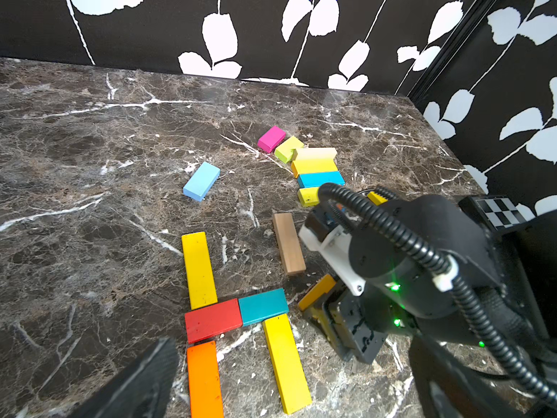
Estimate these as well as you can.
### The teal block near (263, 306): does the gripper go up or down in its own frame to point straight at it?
down

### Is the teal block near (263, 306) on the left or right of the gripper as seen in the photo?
left

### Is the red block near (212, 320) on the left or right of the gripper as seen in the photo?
left

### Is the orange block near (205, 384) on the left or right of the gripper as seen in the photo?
left

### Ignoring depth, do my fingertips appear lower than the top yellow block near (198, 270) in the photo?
yes

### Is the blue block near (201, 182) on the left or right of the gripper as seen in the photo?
left

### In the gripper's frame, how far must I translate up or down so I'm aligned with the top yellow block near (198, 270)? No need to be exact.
down by 0.11 m

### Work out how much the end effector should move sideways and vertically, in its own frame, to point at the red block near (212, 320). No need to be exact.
left by 0.09 m, down by 0.14 m

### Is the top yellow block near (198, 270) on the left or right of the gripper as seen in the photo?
left

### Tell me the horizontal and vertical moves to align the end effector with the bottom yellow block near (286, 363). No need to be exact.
left by 0.00 m, down by 0.18 m

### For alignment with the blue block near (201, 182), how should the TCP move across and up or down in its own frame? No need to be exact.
left by 0.13 m, down by 0.04 m

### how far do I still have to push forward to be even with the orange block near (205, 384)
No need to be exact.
0.08 m

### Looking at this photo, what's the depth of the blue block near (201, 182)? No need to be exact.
0.37 m

